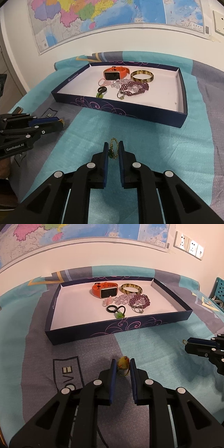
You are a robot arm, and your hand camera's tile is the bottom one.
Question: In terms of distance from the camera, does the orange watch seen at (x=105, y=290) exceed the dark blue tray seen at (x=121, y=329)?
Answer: yes

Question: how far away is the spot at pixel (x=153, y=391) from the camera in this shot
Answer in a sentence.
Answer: I'd estimate 0.065 m.

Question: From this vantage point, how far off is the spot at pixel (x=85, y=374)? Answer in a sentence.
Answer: The camera is 0.128 m from the spot at pixel (x=85, y=374).

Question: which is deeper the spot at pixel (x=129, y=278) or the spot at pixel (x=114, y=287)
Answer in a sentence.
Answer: It would be the spot at pixel (x=129, y=278).

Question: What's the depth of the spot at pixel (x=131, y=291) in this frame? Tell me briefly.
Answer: Roughly 0.271 m from the viewpoint.

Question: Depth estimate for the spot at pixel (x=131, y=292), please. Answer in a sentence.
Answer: The spot at pixel (x=131, y=292) sits about 0.249 m away.

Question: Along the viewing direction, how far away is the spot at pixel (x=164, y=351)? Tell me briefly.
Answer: Roughly 0.154 m.

